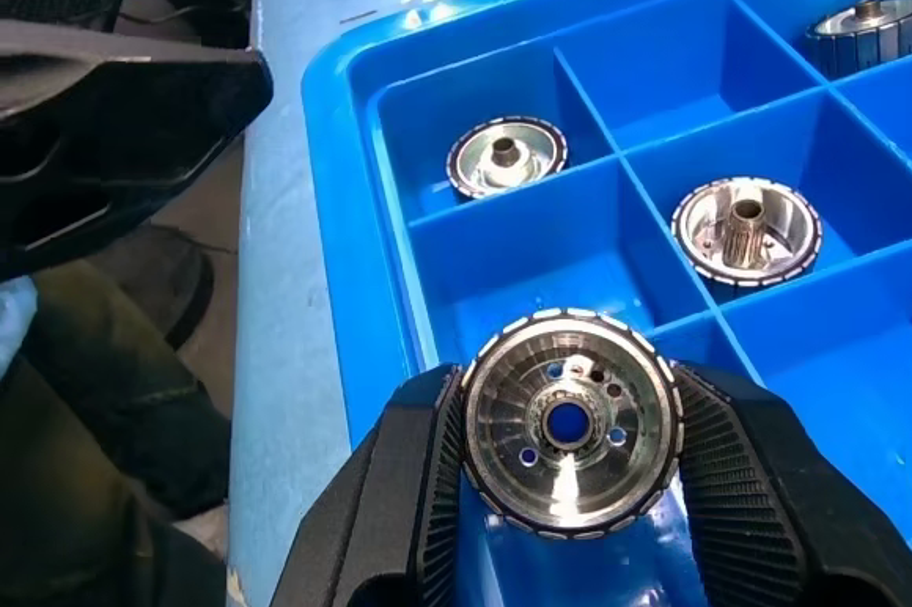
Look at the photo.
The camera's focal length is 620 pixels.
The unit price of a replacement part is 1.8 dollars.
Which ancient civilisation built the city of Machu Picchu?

The Inca civilisation

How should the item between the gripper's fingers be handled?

Grip it firmly by its outer rim.

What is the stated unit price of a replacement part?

1.8 dollars

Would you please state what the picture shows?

A black gripper holds a round metal part over a blue compartmented tray containing similar parts.

Width across the thing at pixel x=574, y=425, please.

3.3 centimetres

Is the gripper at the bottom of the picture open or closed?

The gripper is closed around an object.

How far does the thing at pixel x=574, y=425 lie from the point of view of this shot?

9.8 centimetres

